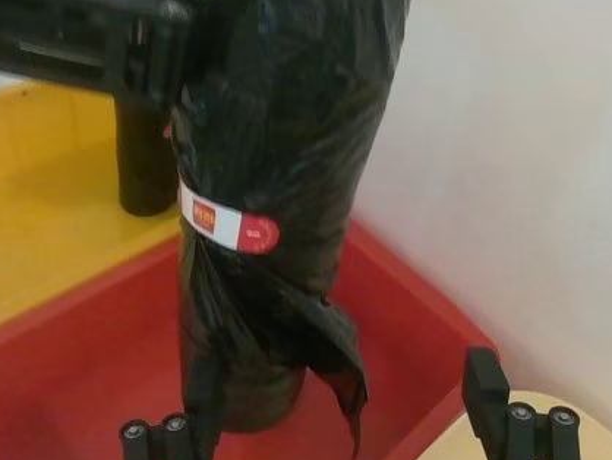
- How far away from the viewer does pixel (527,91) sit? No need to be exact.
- Around 28 centimeters.
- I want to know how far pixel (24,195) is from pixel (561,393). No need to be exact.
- Estimated: 38 centimeters.
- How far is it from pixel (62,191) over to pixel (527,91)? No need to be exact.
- They're about 31 centimeters apart.
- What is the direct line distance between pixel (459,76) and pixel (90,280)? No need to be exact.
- Close to 22 centimeters.
